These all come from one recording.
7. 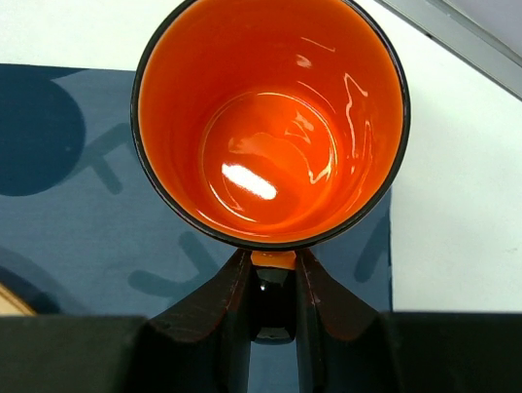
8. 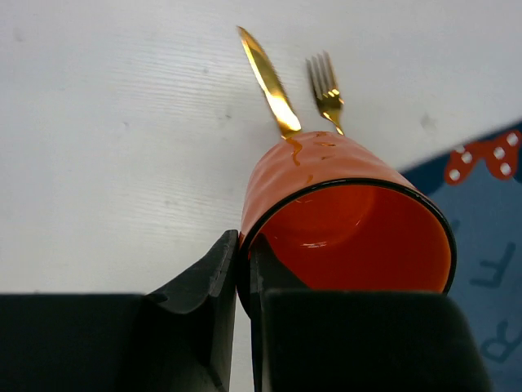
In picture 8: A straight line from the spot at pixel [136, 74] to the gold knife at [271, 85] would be 4.7 inches long.
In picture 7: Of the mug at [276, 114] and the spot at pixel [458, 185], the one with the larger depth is the spot at pixel [458, 185].
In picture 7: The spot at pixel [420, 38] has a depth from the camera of 10.3 inches.
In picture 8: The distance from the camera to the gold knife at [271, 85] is 11.3 inches.
